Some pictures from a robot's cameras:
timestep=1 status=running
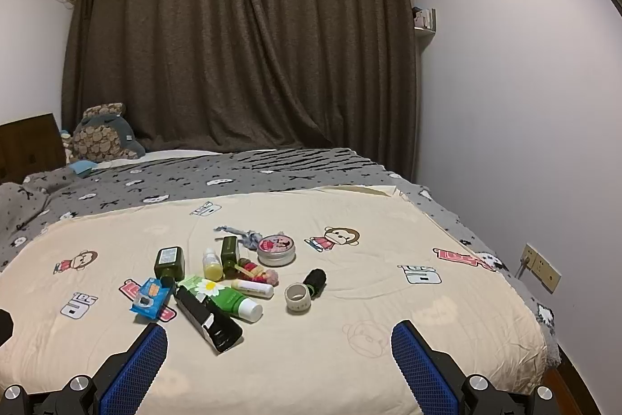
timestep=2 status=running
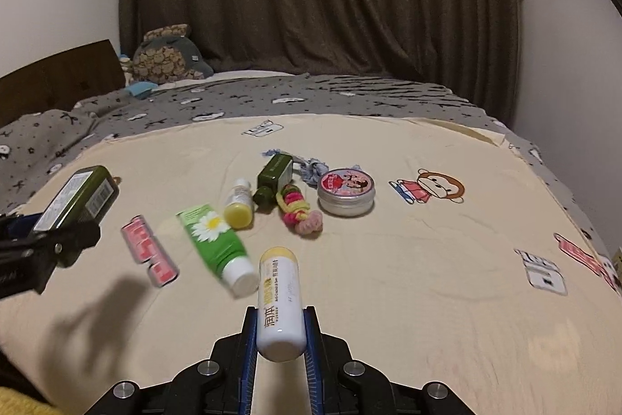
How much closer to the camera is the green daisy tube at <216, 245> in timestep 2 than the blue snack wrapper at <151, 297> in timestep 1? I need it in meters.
0.11 m
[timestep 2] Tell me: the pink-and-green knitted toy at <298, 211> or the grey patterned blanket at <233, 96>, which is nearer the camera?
the pink-and-green knitted toy
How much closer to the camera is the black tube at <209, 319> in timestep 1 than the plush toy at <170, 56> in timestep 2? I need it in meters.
0.99 m
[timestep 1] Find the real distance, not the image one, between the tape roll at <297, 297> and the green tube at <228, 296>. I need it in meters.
approximately 0.10 m
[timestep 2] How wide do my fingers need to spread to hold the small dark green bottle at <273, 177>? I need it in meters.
approximately 0.03 m
